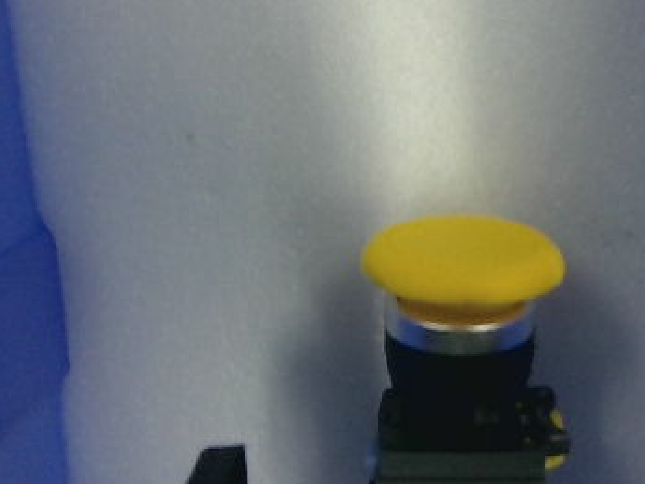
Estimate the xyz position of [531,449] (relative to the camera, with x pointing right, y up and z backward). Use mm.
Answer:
(39, -39, -162)

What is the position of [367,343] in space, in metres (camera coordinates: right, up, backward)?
(0.010, -0.023, -0.194)

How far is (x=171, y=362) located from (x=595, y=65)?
4.45 inches

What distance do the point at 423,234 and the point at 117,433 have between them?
8.5 cm

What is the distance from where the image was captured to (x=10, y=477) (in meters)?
0.178

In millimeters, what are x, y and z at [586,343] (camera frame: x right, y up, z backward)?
(59, -23, -190)

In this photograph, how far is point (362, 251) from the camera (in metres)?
0.188

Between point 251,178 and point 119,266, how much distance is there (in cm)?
3.5

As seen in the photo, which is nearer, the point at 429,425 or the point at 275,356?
the point at 429,425

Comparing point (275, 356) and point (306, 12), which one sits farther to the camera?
point (275, 356)

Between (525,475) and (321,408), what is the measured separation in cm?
5.4

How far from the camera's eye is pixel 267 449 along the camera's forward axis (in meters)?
0.203

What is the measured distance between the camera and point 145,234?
0.625 feet

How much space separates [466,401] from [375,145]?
56 millimetres

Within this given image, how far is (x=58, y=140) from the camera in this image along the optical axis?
7.32 inches

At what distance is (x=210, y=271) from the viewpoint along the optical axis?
19.2 cm

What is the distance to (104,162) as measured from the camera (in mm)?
187

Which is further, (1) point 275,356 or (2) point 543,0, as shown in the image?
(1) point 275,356

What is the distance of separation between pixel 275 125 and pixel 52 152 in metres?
0.047

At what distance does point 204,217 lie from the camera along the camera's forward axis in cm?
18.9

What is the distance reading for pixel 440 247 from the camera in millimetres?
170
